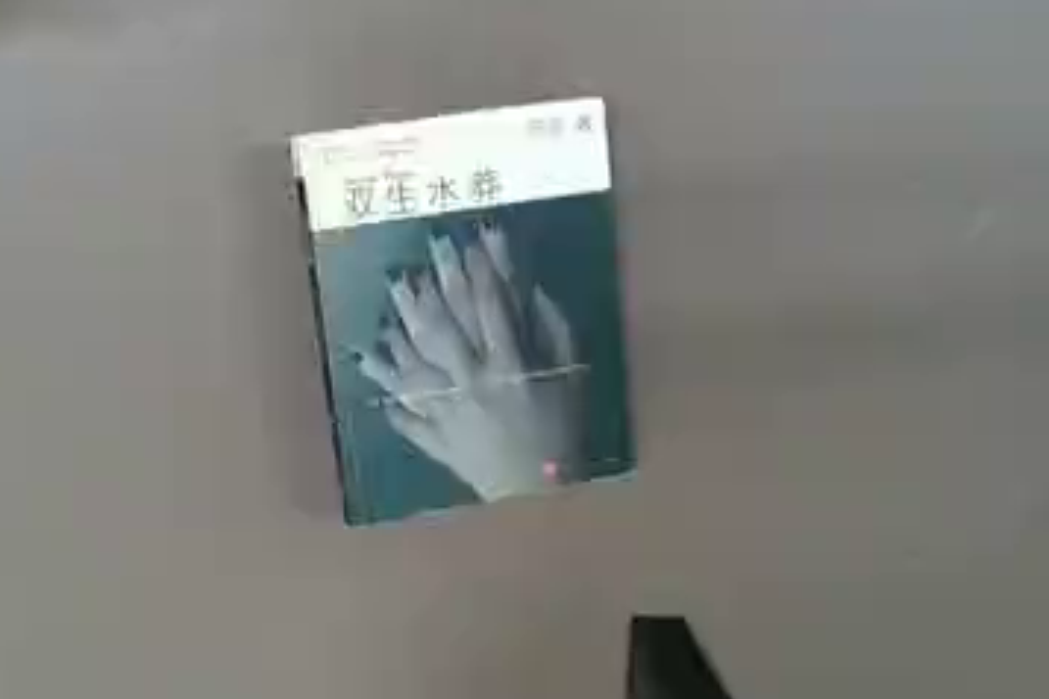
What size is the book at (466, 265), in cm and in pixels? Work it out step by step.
Real size ≈ 20.9 cm
Edge pixels: (446, 114), (498, 499)
Size in pixels = sqrt((498 - 446)^2 + (499 - 114)^2) = 388 px
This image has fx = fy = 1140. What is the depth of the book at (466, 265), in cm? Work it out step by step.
Depth = focal length * real size / size in pixels = 1140 * 20.9 / 388 = 61.4 cm
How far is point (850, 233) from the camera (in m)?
0.623
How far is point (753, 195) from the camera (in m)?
0.622
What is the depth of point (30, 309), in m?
0.638
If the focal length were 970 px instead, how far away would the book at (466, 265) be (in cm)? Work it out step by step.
Depth = focal length * real size / size in pixels = 970 * 20.9 / 388 = 52.2 cm
